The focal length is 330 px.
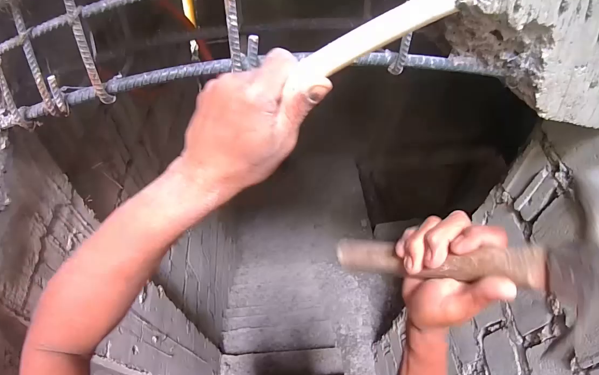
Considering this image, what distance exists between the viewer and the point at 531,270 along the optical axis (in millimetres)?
181

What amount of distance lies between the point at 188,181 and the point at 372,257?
0.684 ft

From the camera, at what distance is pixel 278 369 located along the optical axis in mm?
1552

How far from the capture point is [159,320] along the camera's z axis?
0.891m

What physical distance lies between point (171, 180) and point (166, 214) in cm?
2.9

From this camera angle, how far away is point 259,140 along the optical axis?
0.815 ft

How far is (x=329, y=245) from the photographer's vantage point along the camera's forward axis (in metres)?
3.005

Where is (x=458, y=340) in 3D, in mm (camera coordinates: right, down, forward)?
(652, 589, 1111)

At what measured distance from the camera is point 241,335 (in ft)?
6.129

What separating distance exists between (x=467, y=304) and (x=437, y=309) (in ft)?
0.099

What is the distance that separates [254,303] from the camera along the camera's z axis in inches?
91.50

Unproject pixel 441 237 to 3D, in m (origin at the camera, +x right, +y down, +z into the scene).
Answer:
(0.118, 0.038, 0.254)

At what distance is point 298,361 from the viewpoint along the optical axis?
1.583m

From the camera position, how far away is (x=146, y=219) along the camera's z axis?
0.252 metres

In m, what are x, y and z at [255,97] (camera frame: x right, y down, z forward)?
(-0.032, -0.067, 0.236)
